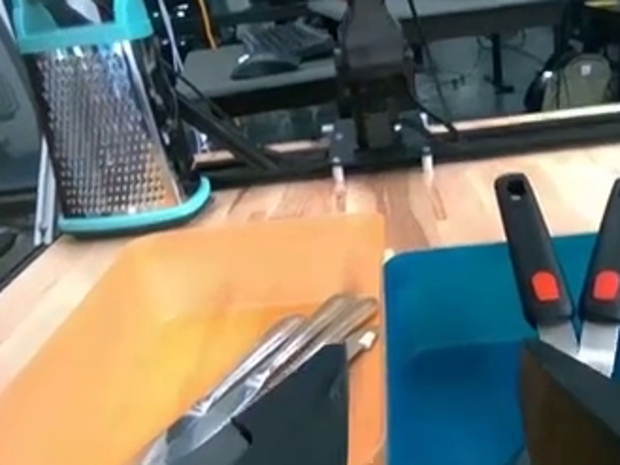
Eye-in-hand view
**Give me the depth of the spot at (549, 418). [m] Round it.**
roughly 0.09 metres

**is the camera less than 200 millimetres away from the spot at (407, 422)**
no

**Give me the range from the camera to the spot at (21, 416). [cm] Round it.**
roughly 31 centimetres

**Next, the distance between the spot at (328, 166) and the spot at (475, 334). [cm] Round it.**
roughly 41 centimetres

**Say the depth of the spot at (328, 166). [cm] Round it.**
roughly 76 centimetres

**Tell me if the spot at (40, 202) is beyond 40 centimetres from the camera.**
yes

